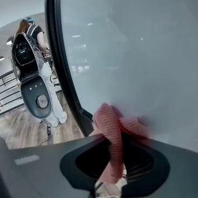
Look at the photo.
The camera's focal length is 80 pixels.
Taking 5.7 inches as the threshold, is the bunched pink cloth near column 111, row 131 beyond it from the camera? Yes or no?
No
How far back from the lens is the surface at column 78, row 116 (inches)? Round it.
9 inches
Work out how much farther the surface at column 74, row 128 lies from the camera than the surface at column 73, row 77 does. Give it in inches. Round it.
42 inches
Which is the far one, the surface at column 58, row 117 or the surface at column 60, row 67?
The surface at column 58, row 117
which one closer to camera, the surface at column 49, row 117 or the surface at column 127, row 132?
The surface at column 127, row 132
